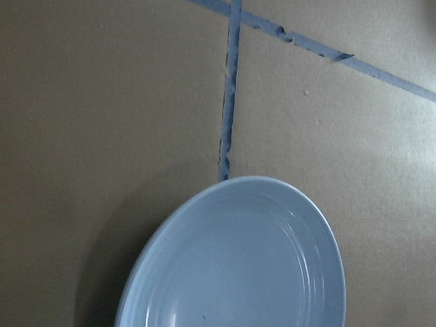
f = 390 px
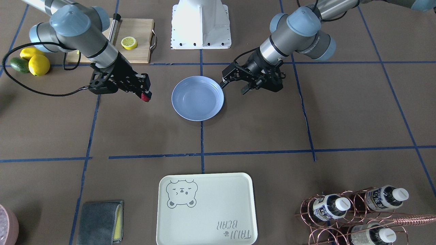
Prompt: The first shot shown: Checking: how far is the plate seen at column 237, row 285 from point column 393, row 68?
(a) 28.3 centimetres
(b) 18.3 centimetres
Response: a

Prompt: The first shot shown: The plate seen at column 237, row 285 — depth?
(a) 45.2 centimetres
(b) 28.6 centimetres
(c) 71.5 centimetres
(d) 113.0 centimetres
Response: b

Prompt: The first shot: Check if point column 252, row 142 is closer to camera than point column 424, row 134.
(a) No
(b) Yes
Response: b

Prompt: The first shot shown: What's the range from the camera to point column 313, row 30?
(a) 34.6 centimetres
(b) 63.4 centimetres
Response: a

